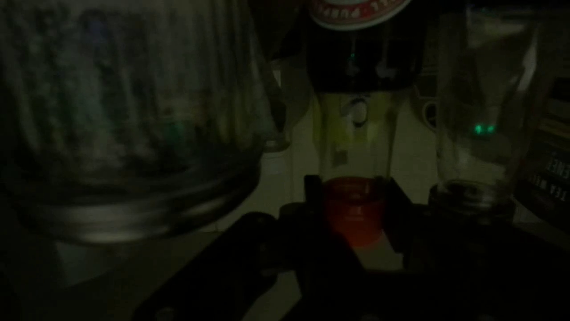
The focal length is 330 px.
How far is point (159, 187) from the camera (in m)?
0.079
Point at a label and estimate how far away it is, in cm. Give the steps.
Position in the image: (359, 15)
Endpoints: (310, 15), (395, 15)
Size in pixels = 395 - 310 = 85 px
Actual size ≈ 3.0 cm
Distance from the camera = focal length × actual size / size in pixels = 330 × 3.0 / 85 = 11.6 cm
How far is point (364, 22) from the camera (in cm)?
11.3
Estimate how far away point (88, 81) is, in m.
0.071
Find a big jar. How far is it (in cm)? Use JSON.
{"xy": [133, 121], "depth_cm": 7.6}
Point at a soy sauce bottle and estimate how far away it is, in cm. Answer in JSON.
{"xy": [360, 111], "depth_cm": 13.0}
